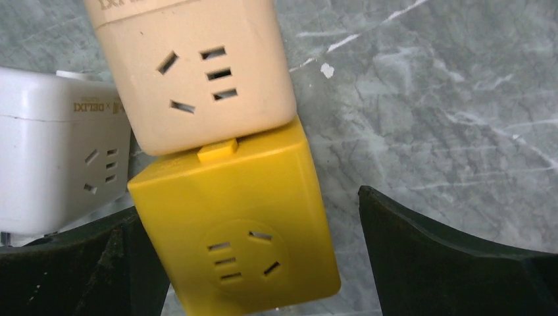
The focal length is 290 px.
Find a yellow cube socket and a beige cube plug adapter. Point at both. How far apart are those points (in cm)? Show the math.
Yellow cube socket: at (227, 197), depth ≈ 8.9 cm
Beige cube plug adapter: at (194, 51), depth ≈ 8.6 cm
Difference in the image plane ≈ 4.6 cm
Depth difference = 8.9 − 8.6 = 0.3 cm
Distance = √(difference in the image plane² + depth difference²) = √(4.6² + 0.3²) = 4.6 cm
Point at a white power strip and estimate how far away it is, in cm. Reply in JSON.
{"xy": [64, 125], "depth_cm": 9.9}
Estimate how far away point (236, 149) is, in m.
0.094
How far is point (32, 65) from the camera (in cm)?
14.5
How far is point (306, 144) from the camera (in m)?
0.087
